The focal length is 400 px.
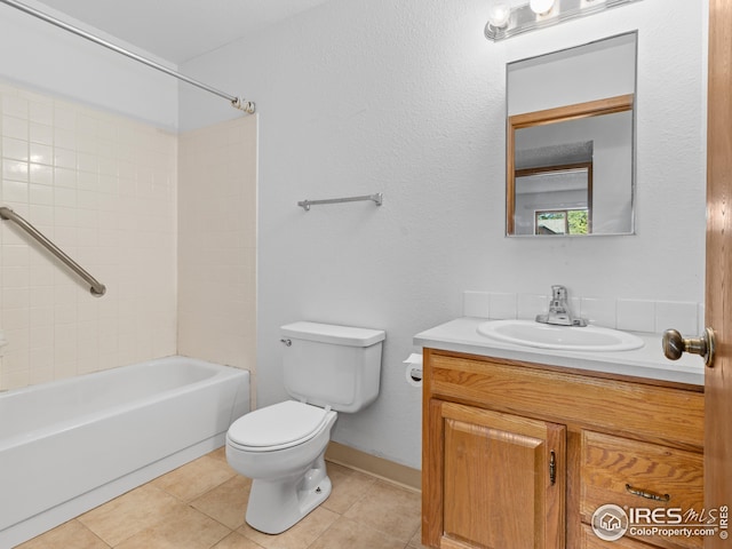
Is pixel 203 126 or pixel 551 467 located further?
pixel 203 126

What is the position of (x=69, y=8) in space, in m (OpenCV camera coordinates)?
(-1.62, -1.45, 2.15)

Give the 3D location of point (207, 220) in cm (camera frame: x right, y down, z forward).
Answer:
(-105, -36, 262)

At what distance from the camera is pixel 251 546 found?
1.50m

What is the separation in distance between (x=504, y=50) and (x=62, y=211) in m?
2.41

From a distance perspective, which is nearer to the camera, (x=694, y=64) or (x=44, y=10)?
(x=694, y=64)

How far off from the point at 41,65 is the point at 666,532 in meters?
3.25

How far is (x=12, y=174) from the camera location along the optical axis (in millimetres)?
2018

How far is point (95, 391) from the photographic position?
7.57 feet

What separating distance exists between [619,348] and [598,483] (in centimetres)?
36

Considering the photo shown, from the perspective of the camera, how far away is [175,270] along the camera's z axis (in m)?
2.80

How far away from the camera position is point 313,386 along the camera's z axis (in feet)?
6.20

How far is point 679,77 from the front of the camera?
1317 millimetres

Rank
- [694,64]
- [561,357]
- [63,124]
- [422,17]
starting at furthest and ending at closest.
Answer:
[63,124]
[422,17]
[694,64]
[561,357]

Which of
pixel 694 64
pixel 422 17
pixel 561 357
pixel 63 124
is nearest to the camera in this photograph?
pixel 561 357

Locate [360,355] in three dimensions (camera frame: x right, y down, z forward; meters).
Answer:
(-0.02, 0.37, 1.80)

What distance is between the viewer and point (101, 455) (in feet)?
5.69

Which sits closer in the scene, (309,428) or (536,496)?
(536,496)

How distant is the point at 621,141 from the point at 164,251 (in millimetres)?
2681

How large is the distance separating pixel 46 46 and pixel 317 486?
270cm

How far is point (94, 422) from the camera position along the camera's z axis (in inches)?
67.4

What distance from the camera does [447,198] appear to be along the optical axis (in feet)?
5.71

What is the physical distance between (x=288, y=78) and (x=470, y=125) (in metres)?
1.13
